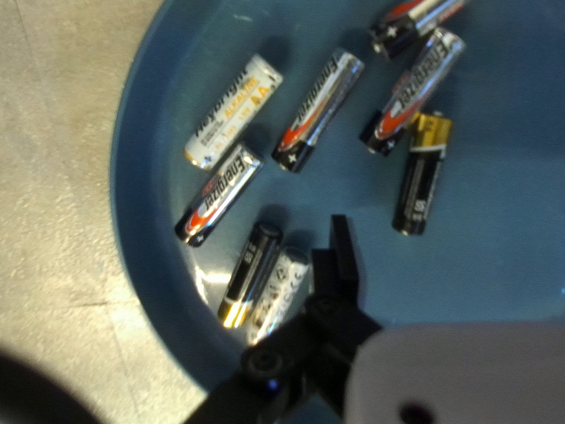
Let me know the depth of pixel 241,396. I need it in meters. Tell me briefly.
In this image, the depth of pixel 241,396 is roughly 0.090 meters.
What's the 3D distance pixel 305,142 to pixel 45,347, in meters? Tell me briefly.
Straight-line distance, pixel 305,142 to pixel 45,347: 0.177 meters.
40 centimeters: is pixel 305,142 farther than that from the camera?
No
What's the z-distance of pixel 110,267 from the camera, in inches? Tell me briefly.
Pixel 110,267 sits 8.1 inches from the camera.
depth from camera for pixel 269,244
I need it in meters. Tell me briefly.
In this image, the depth of pixel 269,244 is roughly 0.181 meters.
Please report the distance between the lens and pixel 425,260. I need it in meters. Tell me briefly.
From where the picture was taken, pixel 425,260 is about 0.194 meters away.
